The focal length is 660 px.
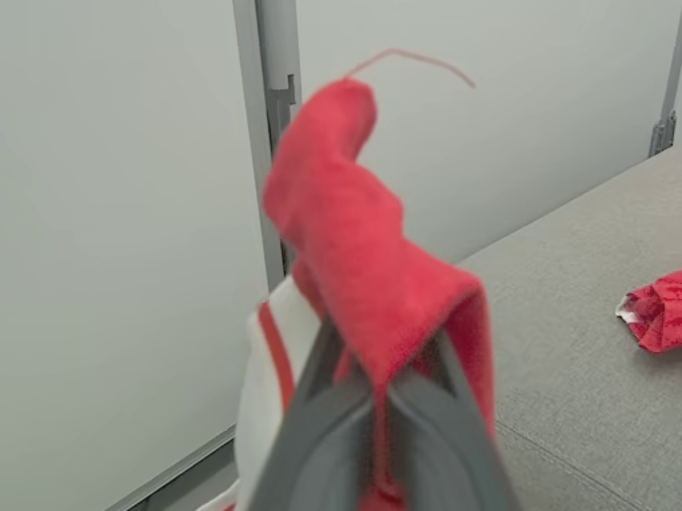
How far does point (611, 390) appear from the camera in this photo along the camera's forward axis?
0.46 meters

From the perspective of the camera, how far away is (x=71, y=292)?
0.64 meters

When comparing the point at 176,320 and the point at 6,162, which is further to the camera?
the point at 176,320

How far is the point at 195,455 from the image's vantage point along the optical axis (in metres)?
0.82

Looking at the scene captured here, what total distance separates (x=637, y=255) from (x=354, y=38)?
0.41m

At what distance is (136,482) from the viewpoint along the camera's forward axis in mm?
767

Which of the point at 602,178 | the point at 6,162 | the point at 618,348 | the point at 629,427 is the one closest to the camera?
the point at 629,427

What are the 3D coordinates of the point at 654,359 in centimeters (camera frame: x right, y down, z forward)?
(23.6, 7.8, 47.0)

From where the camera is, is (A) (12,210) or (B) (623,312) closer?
(B) (623,312)

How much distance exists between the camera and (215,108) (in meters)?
0.68

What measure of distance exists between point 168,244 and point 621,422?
471 mm

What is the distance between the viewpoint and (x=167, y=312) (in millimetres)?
721

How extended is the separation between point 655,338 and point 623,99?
3.299 ft

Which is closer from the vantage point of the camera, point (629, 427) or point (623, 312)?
point (629, 427)

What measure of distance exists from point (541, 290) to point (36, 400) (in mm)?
490

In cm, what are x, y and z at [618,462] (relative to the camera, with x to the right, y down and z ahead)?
(18.3, 13.7, 41.6)

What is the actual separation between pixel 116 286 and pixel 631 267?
19.63 inches

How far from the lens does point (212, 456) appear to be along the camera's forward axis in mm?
921

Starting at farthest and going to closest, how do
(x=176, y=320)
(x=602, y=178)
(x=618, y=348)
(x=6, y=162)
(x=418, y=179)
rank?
(x=602, y=178) > (x=418, y=179) > (x=176, y=320) > (x=6, y=162) > (x=618, y=348)

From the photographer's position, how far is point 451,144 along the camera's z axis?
969mm

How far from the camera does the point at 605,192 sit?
774mm

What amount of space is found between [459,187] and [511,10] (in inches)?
10.96

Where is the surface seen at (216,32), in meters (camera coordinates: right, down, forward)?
(-0.122, -0.221, 0.654)
